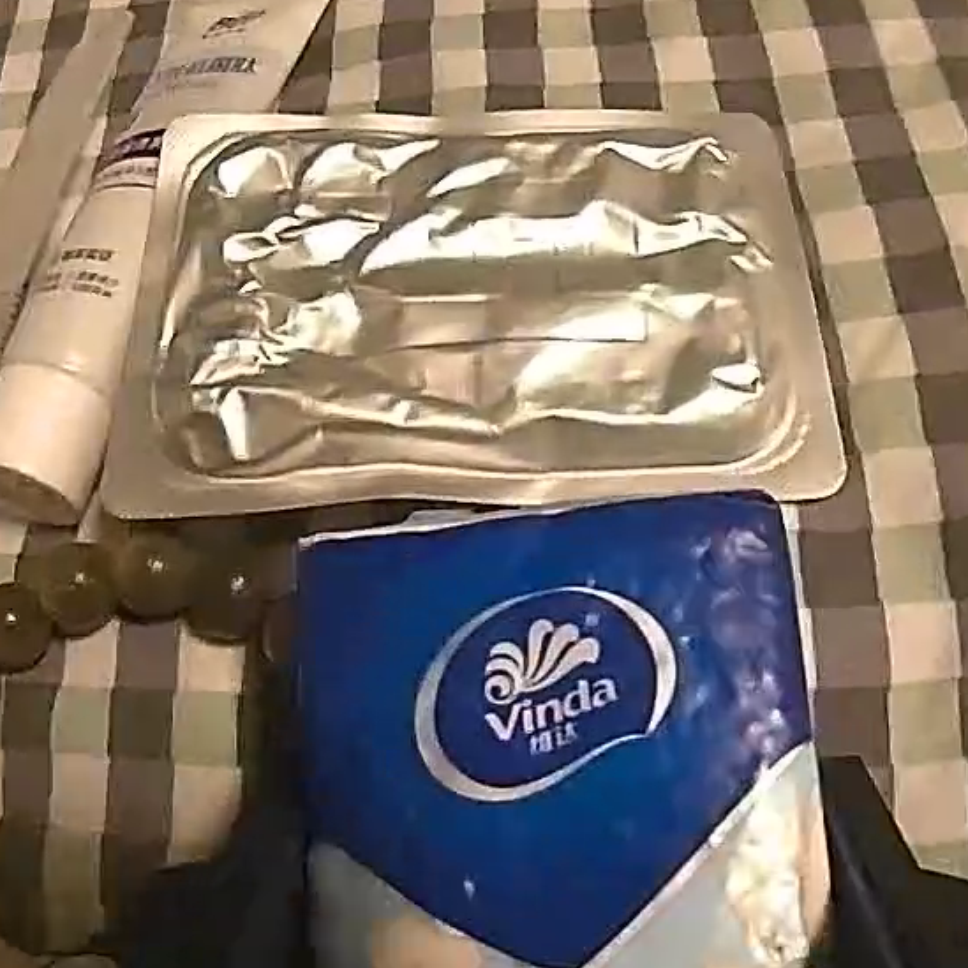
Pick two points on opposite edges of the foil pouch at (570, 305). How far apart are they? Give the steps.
Actual size ≈ 9.4 cm
Opposite edges: (129, 320), (813, 297)
Apparent size = √((813 - 129)² + (320 - 297)²) = 684 px
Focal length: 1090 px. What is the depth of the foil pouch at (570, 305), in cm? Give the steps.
Distance = focal length × actual size / apparent size = 1090 × 9.4 / 684 = 15.0 cm
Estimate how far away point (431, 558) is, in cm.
10.6
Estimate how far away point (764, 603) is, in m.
0.101
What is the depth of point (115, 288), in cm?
14.4
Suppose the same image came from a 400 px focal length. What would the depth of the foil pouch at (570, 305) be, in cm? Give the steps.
Distance = focal length × actual size / apparent size = 400 × 9.4 / 684 = 5.5 cm
